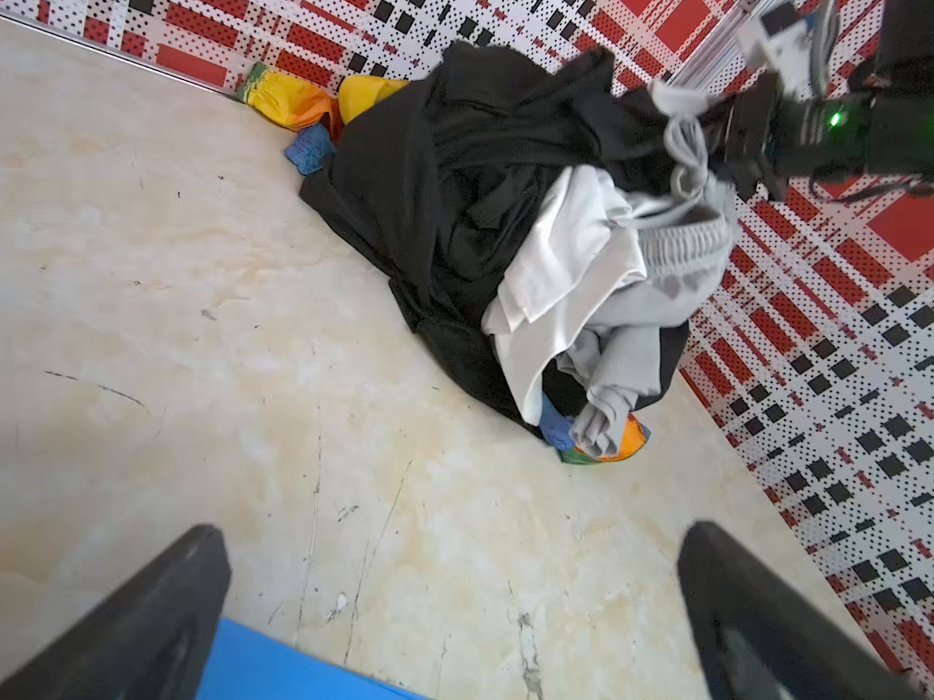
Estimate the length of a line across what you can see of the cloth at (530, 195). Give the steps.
Real size ≈ 28.0 cm
Edges: (398, 305), (649, 97)
Size in the image = √((649 - 398)² + (305 - 97)²) = 326 px
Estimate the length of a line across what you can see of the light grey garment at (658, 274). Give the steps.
Real size ≈ 23.9 cm
Edges: (578, 446), (708, 170)
Size in the image = √((708 - 578)² + (446 - 170)²) = 305 px
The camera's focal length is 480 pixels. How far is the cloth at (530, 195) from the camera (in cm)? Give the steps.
Depth = focal length × real size / size in the image = 480 × 28.0 / 326 = 41.2 cm
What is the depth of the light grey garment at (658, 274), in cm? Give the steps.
Depth = focal length × real size / size in the image = 480 × 23.9 / 305 = 37.6 cm
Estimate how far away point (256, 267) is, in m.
0.372
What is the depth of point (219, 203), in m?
0.395
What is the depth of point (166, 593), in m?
0.078
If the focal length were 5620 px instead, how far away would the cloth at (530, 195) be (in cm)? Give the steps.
Depth = focal length × real size / size in the image = 5620 × 28.0 / 326 = 482.7 cm
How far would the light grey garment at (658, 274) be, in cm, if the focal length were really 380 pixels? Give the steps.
Depth = focal length × real size / size in the image = 380 × 23.9 / 305 = 29.8 cm
